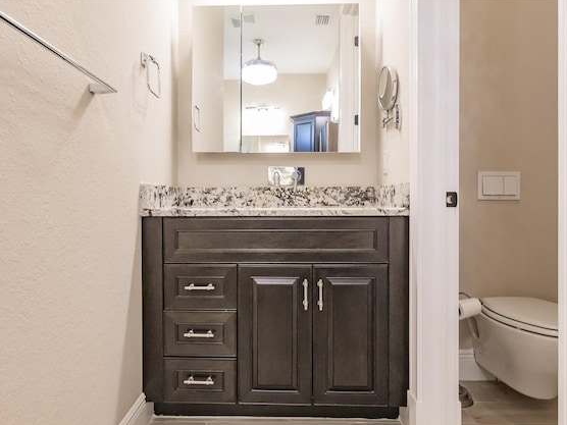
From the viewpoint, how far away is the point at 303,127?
2.17 meters

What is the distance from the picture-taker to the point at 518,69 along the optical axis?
2.00 metres

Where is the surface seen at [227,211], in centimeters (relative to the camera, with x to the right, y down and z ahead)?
(-22, 0, 159)

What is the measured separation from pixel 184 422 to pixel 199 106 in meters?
1.54

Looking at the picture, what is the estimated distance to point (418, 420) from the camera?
1.44 m

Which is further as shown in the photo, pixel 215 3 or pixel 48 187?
pixel 215 3

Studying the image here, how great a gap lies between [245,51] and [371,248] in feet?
4.23

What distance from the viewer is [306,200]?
7.01 ft

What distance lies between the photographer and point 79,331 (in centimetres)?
107

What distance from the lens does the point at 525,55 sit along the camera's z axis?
6.54ft

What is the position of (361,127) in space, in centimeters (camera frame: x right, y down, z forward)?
(43, -46, 216)

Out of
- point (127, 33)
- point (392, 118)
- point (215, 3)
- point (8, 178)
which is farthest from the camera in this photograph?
point (215, 3)

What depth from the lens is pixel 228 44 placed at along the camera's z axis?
214 centimetres

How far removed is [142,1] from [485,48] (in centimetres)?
165

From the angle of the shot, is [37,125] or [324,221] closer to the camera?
[37,125]

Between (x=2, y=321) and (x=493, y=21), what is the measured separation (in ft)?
7.69

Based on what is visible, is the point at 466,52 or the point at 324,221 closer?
the point at 324,221

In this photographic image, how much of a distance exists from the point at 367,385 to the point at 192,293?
788mm

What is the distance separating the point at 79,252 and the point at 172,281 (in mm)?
564

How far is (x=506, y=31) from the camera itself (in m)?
1.99

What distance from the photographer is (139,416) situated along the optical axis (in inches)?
59.2

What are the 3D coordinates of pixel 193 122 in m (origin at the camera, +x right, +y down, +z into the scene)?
(-0.49, -0.49, 2.13)

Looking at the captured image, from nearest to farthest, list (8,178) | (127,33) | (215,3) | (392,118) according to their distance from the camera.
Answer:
(8,178), (127,33), (392,118), (215,3)
